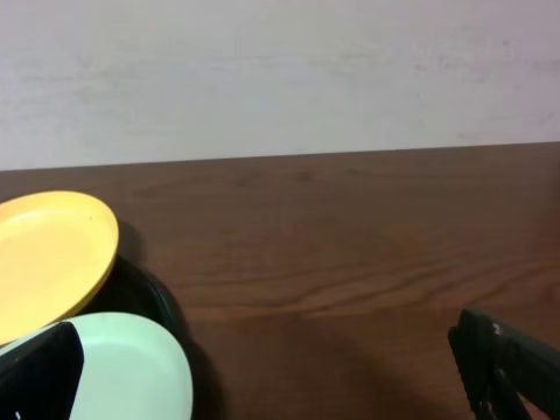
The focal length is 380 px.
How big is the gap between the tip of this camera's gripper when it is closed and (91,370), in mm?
224

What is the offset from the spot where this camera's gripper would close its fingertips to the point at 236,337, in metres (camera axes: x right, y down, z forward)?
(-0.030, 0.069, 0.212)

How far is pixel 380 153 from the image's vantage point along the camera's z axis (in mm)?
629

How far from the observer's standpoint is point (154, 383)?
24.4 centimetres

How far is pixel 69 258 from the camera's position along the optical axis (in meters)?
0.353

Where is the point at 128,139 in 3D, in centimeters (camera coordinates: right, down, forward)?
(-23.8, -11.1, 58.1)

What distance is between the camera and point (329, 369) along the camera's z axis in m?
0.283

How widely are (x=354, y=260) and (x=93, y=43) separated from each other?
451 millimetres

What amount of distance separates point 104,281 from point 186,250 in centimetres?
10.5

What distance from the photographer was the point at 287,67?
1.812 ft

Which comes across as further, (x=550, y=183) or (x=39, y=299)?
(x=550, y=183)

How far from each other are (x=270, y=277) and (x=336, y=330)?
3.40 inches

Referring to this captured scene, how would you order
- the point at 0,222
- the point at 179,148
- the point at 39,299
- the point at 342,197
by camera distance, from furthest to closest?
the point at 179,148, the point at 342,197, the point at 0,222, the point at 39,299

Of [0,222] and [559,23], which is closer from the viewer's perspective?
[0,222]

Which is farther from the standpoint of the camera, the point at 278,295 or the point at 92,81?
the point at 92,81

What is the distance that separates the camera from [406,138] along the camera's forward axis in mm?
632

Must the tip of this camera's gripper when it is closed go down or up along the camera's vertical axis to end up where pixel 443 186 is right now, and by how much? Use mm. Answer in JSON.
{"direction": "up", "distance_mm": 67}

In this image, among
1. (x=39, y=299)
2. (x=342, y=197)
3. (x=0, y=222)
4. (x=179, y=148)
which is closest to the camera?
(x=39, y=299)

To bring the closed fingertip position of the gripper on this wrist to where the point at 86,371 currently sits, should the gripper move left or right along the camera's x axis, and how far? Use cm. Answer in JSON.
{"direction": "left", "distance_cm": 13.1}

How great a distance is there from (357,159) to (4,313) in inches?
19.67

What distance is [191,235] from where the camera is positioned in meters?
0.431

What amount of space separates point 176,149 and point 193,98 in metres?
0.088

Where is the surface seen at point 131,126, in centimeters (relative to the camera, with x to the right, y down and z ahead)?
(-23.1, -12.9, 57.1)

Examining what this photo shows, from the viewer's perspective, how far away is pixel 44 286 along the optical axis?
0.329 meters

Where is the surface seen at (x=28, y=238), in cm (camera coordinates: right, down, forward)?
(-25.9, 2.9, 37.2)

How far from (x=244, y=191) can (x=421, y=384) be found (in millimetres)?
324

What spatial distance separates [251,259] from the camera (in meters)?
0.393
